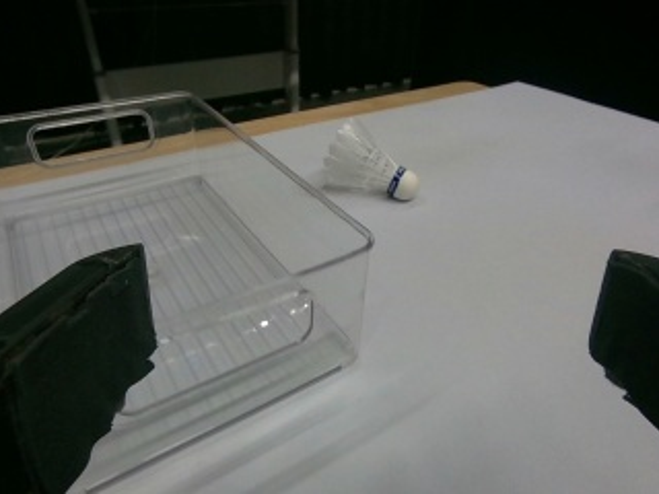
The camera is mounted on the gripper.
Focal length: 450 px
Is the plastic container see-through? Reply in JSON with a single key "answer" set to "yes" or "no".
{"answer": "yes"}
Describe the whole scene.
A clear plastic bin with cut-out handles sits on a table covered in white, and a white shuttlecock lies on its side next to it. Two dark gripper fingers reach in from the left and right edges. The background behind the table is mostly dark.
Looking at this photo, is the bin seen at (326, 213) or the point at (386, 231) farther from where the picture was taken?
The point at (386, 231).
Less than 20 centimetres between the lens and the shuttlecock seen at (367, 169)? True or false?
False.
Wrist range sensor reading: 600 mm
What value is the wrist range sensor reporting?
The wrist range sensor reports 600 mm.
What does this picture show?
It shows a clear plastic container and a shuttlecock on a white-covered table, seen between two dark gripper fingers.
